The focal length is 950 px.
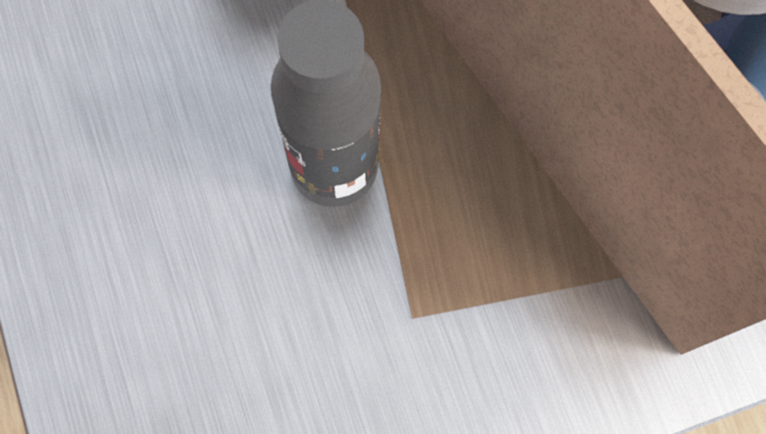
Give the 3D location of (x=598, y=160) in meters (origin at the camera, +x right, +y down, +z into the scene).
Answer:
(0.089, -0.023, 0.394)

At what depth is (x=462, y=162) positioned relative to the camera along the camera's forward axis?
1.501 feet

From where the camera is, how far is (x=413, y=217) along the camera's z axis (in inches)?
17.70

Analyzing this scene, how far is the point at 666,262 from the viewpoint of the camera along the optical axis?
1.283ft

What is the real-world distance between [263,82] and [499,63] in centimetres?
11.8

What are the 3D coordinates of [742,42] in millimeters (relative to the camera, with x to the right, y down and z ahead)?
(146, -71, 388)

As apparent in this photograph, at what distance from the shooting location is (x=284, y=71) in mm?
338

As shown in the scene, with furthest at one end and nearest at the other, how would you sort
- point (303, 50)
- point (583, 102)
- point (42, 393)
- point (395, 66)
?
point (395, 66), point (42, 393), point (583, 102), point (303, 50)

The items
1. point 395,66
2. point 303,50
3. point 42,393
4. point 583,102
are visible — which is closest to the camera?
point 303,50

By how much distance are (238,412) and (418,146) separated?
0.151 metres

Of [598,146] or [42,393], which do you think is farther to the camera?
[42,393]

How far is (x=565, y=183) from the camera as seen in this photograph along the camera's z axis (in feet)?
1.450

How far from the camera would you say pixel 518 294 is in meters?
0.440

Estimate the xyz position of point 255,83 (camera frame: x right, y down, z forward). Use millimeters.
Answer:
(-63, -66, 469)

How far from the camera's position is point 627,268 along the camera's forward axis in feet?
1.419

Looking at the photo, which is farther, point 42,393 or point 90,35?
point 90,35

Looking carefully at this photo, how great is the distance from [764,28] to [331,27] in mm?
178

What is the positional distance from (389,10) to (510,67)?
0.086 meters

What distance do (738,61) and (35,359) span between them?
1.079ft

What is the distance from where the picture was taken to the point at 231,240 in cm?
44.7

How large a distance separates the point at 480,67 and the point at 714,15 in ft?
0.410

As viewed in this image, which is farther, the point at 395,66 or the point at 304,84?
the point at 395,66

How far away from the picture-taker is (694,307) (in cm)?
39.1
